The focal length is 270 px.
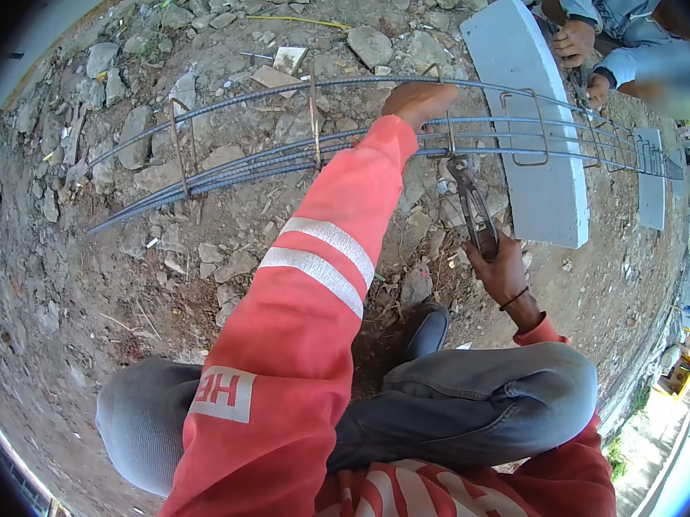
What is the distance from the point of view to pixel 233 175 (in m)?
0.295

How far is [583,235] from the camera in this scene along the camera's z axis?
40.7 cm

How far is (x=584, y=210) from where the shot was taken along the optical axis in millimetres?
401

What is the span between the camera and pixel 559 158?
0.384 meters

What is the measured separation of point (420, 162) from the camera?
0.518 meters

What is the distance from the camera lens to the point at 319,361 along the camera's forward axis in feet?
0.583

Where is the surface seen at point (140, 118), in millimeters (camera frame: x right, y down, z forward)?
(-413, -280, 354)

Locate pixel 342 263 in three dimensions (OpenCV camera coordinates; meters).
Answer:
(-0.002, 0.004, 0.210)

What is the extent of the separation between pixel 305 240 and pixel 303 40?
0.506 meters

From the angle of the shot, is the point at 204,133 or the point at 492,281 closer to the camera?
the point at 492,281

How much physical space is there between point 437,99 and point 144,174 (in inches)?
21.29

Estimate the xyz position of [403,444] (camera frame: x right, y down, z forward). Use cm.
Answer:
(7.8, 25.6, 29.3)

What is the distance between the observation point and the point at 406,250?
0.554 metres

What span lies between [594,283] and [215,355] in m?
1.363

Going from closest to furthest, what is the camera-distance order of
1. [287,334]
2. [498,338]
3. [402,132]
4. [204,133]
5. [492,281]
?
[287,334]
[402,132]
[492,281]
[204,133]
[498,338]

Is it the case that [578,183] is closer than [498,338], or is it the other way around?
[578,183]

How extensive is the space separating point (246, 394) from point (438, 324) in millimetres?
483

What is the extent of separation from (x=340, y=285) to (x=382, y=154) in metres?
0.126

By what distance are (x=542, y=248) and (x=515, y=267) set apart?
0.498 meters

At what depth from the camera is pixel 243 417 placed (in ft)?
0.376

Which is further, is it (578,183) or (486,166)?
(486,166)

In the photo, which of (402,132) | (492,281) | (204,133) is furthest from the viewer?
(204,133)

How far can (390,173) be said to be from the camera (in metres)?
0.241
